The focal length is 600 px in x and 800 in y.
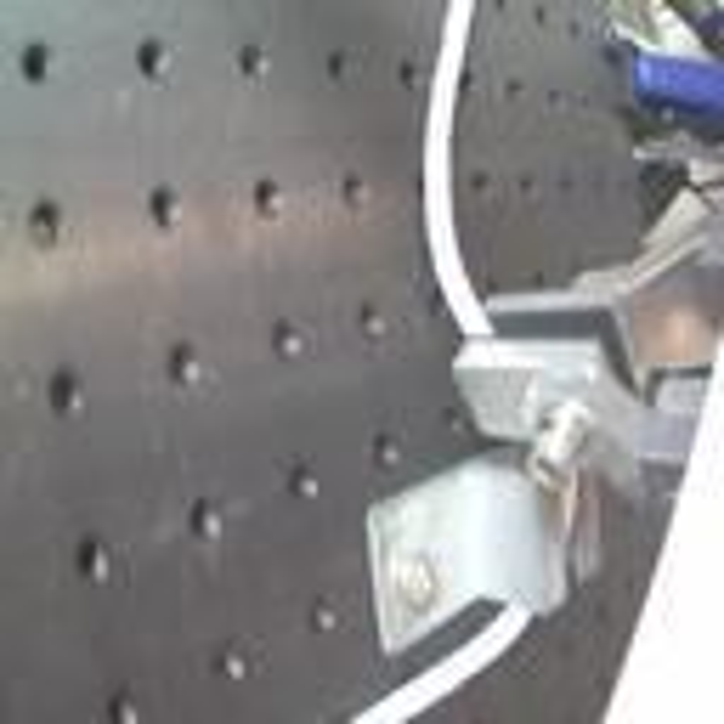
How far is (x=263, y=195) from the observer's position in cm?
14.5

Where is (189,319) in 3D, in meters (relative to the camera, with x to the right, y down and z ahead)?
(-0.037, -0.008, 0.130)

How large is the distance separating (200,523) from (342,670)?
0.049 meters

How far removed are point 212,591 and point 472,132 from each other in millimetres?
130

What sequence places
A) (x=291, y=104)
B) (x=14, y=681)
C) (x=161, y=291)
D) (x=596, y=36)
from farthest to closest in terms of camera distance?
1. (x=596, y=36)
2. (x=291, y=104)
3. (x=161, y=291)
4. (x=14, y=681)

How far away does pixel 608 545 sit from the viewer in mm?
226

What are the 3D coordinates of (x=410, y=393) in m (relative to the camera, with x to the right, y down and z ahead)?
(0.014, 0.005, 0.167)

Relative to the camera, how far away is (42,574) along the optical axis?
0.109 metres

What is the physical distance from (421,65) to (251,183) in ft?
0.219

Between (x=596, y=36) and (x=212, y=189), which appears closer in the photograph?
(x=212, y=189)

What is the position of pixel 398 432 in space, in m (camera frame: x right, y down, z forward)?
(0.011, 0.014, 0.164)

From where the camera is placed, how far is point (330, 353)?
0.152m

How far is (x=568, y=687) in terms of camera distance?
209mm

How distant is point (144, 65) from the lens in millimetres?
133

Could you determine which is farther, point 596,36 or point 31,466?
point 596,36

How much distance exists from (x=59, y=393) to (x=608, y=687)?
0.223 meters

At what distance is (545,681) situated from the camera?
201 millimetres

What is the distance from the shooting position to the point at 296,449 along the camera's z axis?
145 millimetres

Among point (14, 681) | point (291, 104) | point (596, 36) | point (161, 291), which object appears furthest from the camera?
point (596, 36)

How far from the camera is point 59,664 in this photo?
0.109m

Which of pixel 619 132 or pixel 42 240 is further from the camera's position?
pixel 619 132

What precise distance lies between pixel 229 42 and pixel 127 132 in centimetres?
3.2

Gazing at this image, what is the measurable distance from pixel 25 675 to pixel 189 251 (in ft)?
0.253
